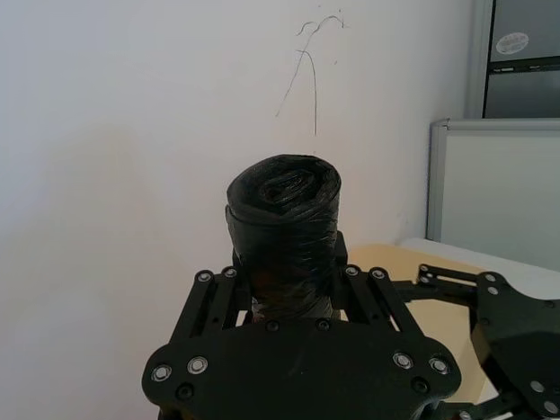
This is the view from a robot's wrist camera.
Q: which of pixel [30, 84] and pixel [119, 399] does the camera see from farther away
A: Pixel [119, 399] is further away.
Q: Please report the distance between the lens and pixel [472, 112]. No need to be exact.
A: Estimated at 0.98 m.
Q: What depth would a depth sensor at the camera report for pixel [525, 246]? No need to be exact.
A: That's 0.75 m.
